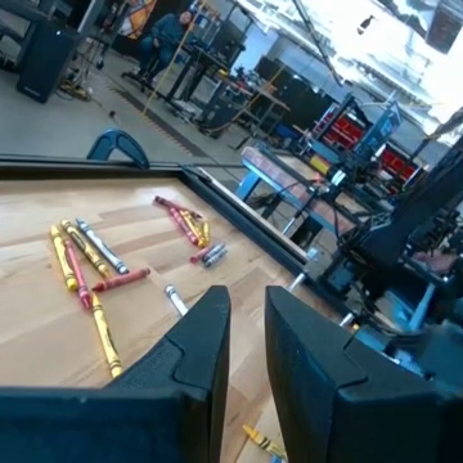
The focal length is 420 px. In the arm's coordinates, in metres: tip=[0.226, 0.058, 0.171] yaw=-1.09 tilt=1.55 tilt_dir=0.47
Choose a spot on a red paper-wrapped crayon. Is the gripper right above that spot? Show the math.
Red paper-wrapped crayon: pixel (120, 281)
Going straight down, the gripper lands: below the picture
Error right in the picture ~ -0.011 m
Error up in the picture ~ 0.280 m
Picture right, in the arm's axes = (cos(yaw), sin(yaw)) = (cos(-1.09), sin(-1.09)) = (0.462, -0.887)
Picture up, in the arm's axes = (-sin(yaw), cos(yaw)) = (0.887, 0.462)
Move = error right * picture right + error up * picture up = -0.011 * (0.462, -0.887) + 0.280 * (0.887, 0.462) = (0.243, 0.139) m
Goal = tip + move = (0.226, 0.058) + (0.243, 0.139) = (0.469, 0.197) m
Distance to move = sqrt(0.243**2 + 0.139**2) = 0.280 m
Lined up (within 0.02 m)? 0.280 >= 0.02, so no
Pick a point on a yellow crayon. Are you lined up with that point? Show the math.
Yellow crayon: pixel (111, 353)
Going straight down, the gripper lands: below the picture
Error right in the picture ~ 0.006 m
Error up in the picture ~ 0.180 m
Picture right, in the arm's axes = (cos(yaw), sin(yaw)) = (cos(-1.09), sin(-1.09)) = (0.462, -0.887)
Picture up, in the arm's axes = (-sin(yaw), cos(yaw)) = (0.887, 0.462)
Move = error right * picture right + error up * picture up = 0.006 * (0.462, -0.887) + 0.180 * (0.887, 0.462) = (0.162, 0.078) m
Goal = tip + move = (0.226, 0.058) + (0.162, 0.078) = (0.388, 0.136) m
Distance to move = sqrt(0.162**2 + 0.078**2) = 0.180 m
Lined up (within 0.02 m)? 0.180 >= 0.02, so no
